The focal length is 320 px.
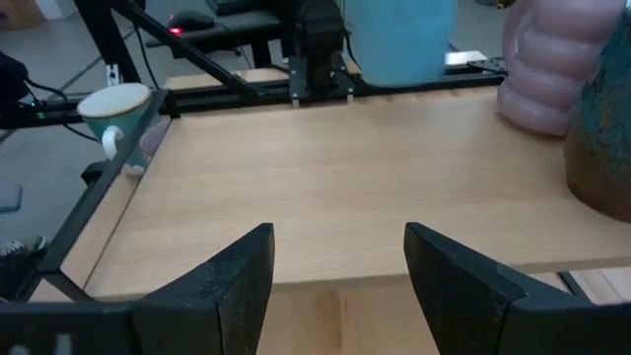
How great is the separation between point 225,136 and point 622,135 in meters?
0.278

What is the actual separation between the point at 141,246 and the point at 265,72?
23.63 inches

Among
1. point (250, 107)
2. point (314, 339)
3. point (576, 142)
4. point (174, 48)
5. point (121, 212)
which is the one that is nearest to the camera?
point (576, 142)

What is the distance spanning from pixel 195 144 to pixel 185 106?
0.375m

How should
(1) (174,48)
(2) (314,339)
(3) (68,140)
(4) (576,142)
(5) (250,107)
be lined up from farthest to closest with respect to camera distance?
(3) (68,140) → (5) (250,107) → (1) (174,48) → (2) (314,339) → (4) (576,142)

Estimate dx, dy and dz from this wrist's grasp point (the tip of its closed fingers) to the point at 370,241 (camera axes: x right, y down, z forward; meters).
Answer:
(0.026, 0.021, 0.093)

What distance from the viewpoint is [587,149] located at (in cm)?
18.9

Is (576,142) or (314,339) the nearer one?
(576,142)

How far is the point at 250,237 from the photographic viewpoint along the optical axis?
0.091 metres

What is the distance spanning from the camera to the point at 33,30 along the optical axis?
3.827 metres

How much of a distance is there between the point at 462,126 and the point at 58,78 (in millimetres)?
3402

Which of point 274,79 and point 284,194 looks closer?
point 284,194

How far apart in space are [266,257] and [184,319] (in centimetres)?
4.4

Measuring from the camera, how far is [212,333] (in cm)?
5.6

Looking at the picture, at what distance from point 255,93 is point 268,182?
0.416 m

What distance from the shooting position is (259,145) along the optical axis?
0.285 metres

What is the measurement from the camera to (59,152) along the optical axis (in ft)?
6.608

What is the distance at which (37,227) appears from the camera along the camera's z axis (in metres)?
1.538

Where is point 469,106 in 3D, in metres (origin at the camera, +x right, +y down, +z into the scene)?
(0.159, -0.074, 0.320)

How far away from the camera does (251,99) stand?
62.3 centimetres

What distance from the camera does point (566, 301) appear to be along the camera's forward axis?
56 millimetres

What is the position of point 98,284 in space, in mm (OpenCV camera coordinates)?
(-127, 63, 187)

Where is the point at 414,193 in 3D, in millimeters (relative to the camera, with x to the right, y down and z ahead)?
(74, 11, 231)

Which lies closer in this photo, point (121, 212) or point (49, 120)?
point (121, 212)

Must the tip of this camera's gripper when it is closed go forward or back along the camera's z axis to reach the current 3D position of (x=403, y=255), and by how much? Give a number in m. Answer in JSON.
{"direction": "forward", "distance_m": 0.084}

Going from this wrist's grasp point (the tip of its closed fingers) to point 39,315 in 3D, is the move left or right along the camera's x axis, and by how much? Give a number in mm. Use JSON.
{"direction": "left", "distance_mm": 40}

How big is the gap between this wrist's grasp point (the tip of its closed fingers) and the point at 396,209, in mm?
121
